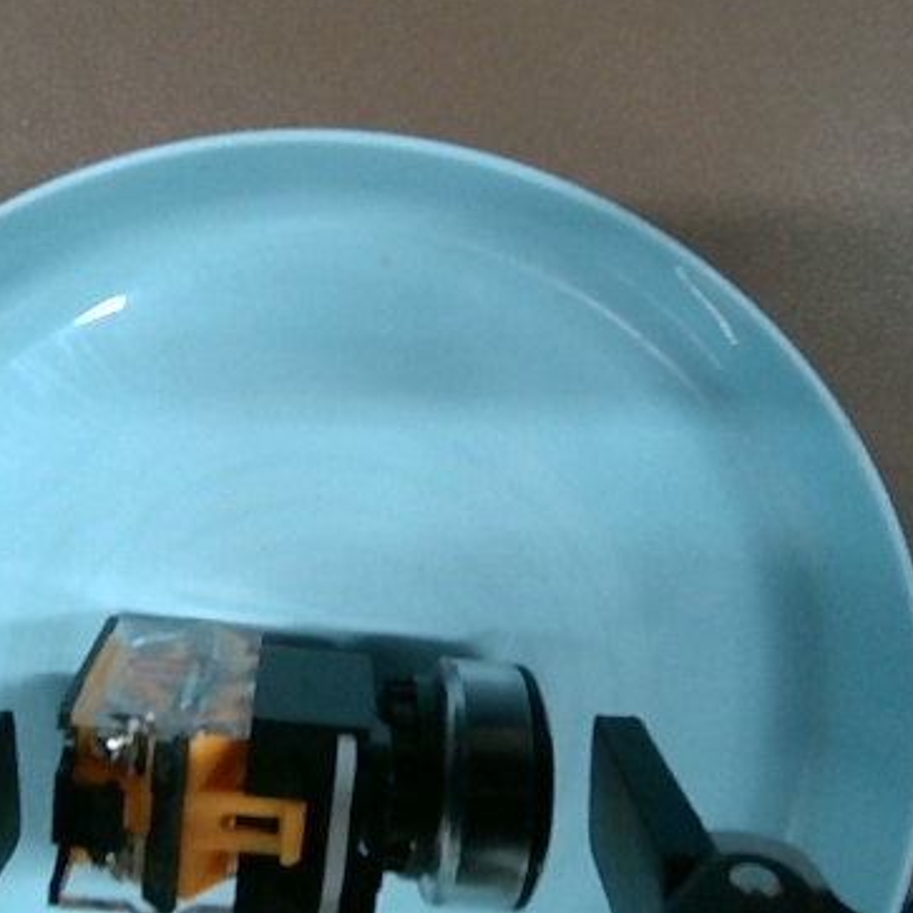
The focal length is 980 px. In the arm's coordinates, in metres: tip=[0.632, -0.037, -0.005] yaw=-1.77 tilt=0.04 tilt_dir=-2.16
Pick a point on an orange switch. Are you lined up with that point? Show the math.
Orange switch: at (293, 780)
Going straight down, the gripper lands at: (304, 769)
Gap right in the image ≈ 0.000 m
Gap up in the image ≈ 0.015 m
Image right, in the arm's axes = (cos(yaw), sin(yaw)) = (cos(-1.77), sin(-1.77)) = (-0.198, -0.980)
Image up, in the arm's axes = (-sin(yaw), cos(yaw)) = (0.980, -0.198)
Move = gap right * image right + gap up * image up = 0.000 * (-0.198, -0.980) + 0.015 * (0.980, -0.198) = (0.015, -0.003) m
Goal = tip + move = (0.632, -0.037) + (0.015, -0.003) = (0.647, -0.040) m
Length of the move = sqrt(0.015^2 + (-0.003)^2) = 0.015 m
Lined up (within 0.02 m)? 0.015 < 0.02, so yes
